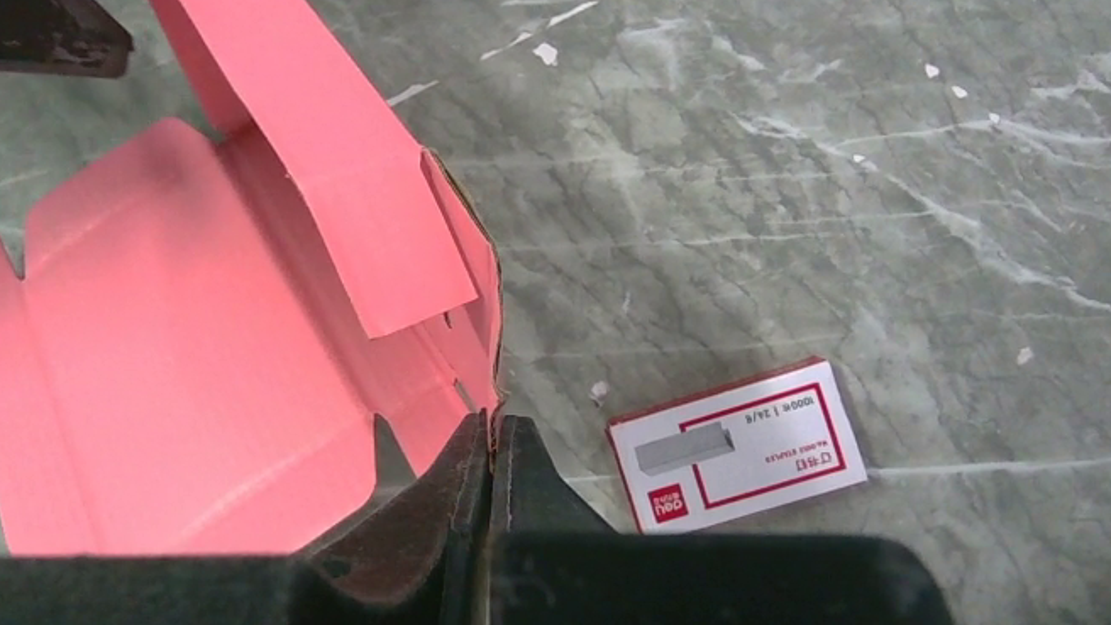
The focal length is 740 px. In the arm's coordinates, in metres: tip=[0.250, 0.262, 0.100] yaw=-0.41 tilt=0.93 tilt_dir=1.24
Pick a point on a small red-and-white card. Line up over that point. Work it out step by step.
Small red-and-white card: at (742, 446)
Going straight down, the gripper lands at: (543, 412)
Error right in the image ≈ 0.060 m
Error up in the image ≈ -0.009 m
Image right, in the arm's axes = (cos(yaw), sin(yaw)) = (cos(-0.41), sin(-0.41)) = (0.917, -0.399)
Image up, in the arm's axes = (-sin(yaw), cos(yaw)) = (0.399, 0.917)
Move = error right × image right + error up × image up = 0.060 × (0.917, -0.399) + (-0.009) × (0.399, 0.917) = (0.051, -0.032) m
New position = tip + move = (0.250, 0.262) + (0.051, -0.032) = (0.301, 0.230) m
Distance to move = √(0.051² + (-0.032)²) = 0.060 m
Lined up to begin with (within 0.02 m)? 0.060 ≥ 0.02, so no
